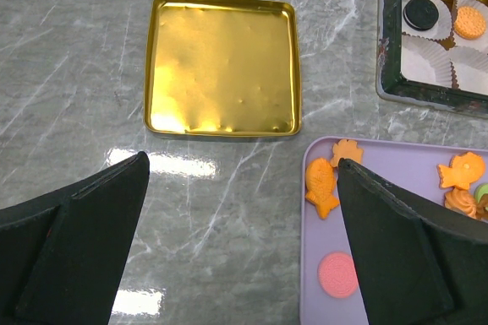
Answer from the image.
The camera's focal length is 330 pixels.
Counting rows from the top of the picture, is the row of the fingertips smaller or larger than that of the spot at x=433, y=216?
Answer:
The row number is smaller for the fingertips.
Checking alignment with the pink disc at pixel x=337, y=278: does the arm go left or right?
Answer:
Right, that's it.
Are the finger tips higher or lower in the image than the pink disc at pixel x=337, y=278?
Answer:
The finger tips are higher in the image.
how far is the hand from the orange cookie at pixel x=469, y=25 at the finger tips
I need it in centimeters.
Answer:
Around 44.9 centimeters to the orange cookie at pixel x=469, y=25.
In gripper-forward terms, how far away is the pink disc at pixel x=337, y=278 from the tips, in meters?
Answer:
About 0.013 meters along the axis.
